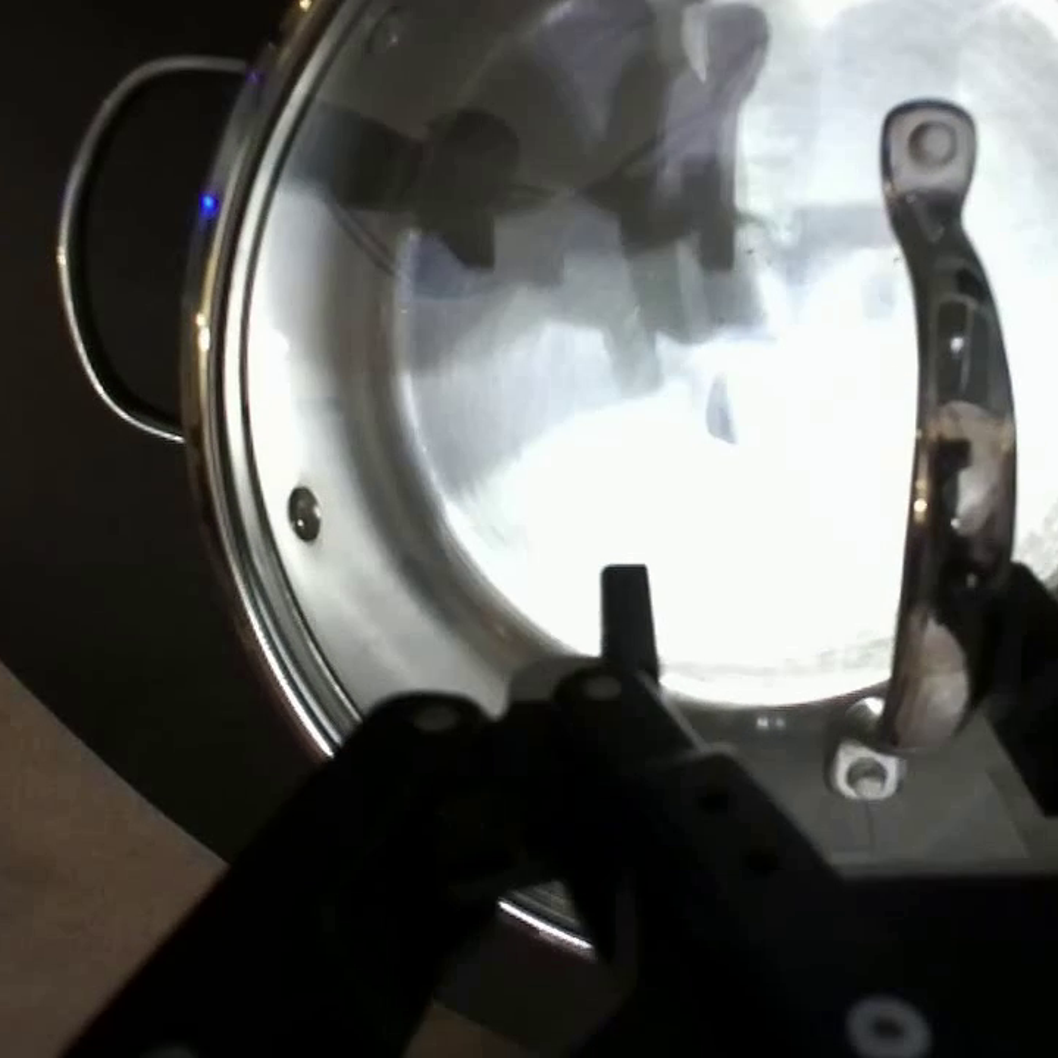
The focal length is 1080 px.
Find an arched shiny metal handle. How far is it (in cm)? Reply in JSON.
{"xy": [957, 548], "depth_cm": 14.7}
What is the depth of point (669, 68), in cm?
28.3
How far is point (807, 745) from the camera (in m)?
0.321
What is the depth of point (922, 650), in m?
0.155
